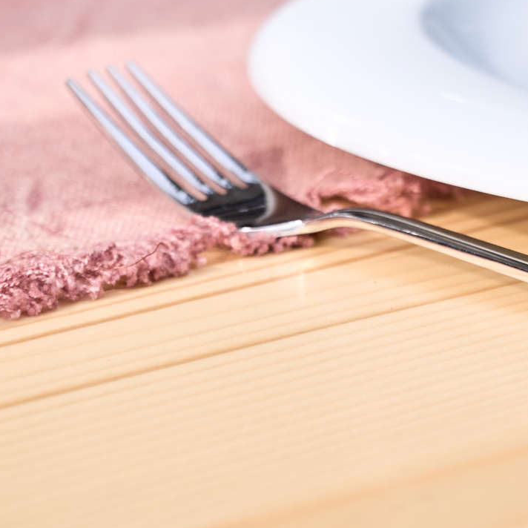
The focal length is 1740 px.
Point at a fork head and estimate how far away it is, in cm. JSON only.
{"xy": [182, 153], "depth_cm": 32.9}
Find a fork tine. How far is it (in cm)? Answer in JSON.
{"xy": [129, 147], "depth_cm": 33.0}
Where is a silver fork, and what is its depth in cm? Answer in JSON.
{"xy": [281, 212], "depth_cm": 30.8}
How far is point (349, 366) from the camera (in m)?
0.271
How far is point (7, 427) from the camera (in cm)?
26.0
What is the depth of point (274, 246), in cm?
30.4
